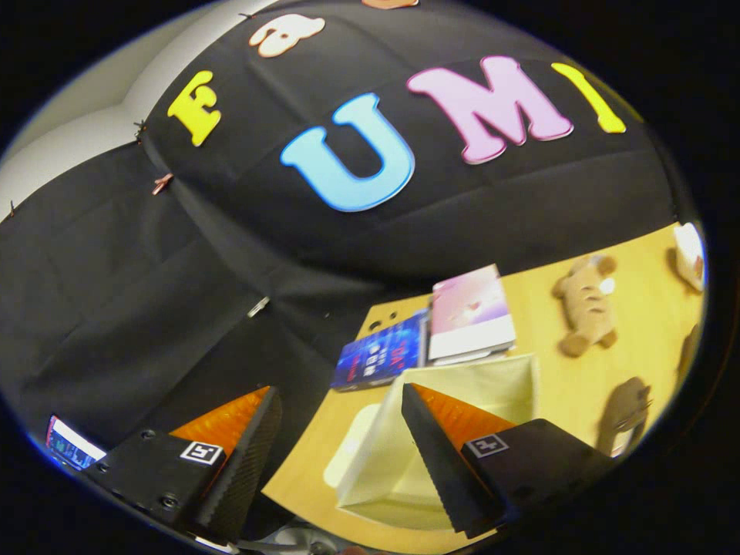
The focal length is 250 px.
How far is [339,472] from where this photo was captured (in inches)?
14.66

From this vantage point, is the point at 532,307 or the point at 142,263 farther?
the point at 142,263

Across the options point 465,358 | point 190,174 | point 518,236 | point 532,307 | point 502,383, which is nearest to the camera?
point 502,383

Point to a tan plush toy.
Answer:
(585, 304)

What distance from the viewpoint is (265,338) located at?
889 mm

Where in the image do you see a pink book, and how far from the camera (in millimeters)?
(469, 312), 478 millimeters

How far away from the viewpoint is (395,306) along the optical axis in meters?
0.85

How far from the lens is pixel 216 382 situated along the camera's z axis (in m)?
0.67

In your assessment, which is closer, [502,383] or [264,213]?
[502,383]

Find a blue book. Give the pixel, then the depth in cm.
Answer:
[381, 356], 58.8 cm

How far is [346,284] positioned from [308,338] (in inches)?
12.59

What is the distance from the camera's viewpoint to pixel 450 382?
32.7cm

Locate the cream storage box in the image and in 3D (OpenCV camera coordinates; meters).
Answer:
[504, 381], at (0.193, 0.162, 0.290)

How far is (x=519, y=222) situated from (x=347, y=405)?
0.71 m

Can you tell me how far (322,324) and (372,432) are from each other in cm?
75.4

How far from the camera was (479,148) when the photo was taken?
49.0 cm

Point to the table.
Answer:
(643, 324)

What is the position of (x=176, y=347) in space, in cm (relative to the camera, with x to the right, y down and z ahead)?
(-63.4, 26.2, 62.5)

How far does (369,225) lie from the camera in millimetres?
720

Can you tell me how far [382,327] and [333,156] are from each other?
59.7 cm

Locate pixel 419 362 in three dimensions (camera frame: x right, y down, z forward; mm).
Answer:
(106, 199, 487)

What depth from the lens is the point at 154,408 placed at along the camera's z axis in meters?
0.47
